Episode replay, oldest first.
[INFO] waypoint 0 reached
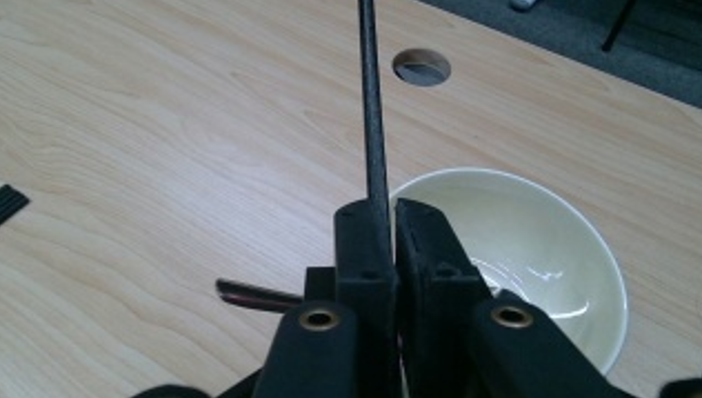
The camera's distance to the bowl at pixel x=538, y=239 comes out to 25.7 cm.
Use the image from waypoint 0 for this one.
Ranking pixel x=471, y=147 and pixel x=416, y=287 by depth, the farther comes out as pixel x=471, y=147.
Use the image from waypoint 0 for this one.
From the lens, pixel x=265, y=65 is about 40.1 cm away.
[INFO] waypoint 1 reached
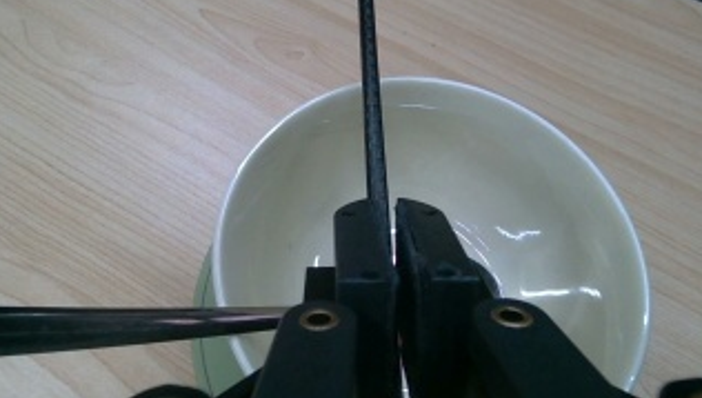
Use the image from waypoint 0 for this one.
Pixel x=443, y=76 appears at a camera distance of 41.0 cm.
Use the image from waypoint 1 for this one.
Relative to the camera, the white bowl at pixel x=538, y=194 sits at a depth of 16.8 cm.
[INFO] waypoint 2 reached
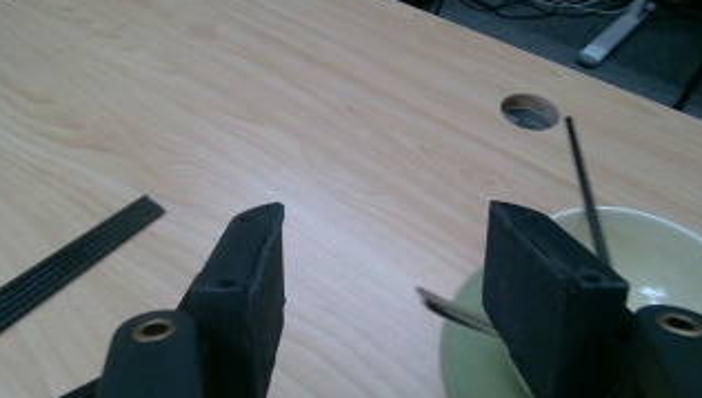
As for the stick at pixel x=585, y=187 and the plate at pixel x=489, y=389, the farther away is the stick.
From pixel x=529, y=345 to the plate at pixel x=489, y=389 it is 19.9 cm.
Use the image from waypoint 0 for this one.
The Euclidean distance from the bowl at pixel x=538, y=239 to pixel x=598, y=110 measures 18.5 cm.
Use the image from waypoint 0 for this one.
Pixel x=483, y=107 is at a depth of 38.2 cm.
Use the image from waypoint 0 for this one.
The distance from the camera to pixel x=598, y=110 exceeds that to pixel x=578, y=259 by 14.5 cm.
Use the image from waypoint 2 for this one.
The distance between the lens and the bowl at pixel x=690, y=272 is 25.0 cm.
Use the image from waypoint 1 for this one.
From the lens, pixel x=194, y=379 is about 17.9 cm away.
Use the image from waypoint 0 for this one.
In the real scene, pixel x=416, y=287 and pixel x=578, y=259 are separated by 19.2 cm, point to point.
